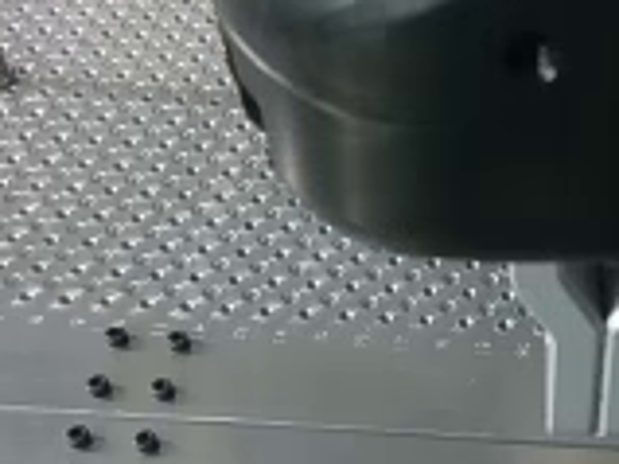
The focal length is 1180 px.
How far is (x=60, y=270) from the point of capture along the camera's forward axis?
0.636 metres

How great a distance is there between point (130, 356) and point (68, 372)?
2.9 cm

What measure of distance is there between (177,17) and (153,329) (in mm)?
263

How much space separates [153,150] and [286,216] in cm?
9.6

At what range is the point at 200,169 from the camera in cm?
68.3

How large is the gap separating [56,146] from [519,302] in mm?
284

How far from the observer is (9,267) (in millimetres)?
642

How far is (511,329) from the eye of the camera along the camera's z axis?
57.7cm

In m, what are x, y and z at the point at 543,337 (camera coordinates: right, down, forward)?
(0.113, 0.051, 0.570)

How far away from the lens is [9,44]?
0.783 meters

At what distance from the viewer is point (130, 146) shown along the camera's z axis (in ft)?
2.308

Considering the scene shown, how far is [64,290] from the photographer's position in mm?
626

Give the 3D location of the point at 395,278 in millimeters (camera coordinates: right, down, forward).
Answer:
(43, 24, 609)

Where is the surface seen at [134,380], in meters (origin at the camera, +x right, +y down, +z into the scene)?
(-0.082, 0.071, 0.578)

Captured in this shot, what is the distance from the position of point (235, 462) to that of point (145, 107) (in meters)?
0.264

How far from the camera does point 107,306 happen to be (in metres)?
0.616

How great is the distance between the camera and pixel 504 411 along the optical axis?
21.31 inches
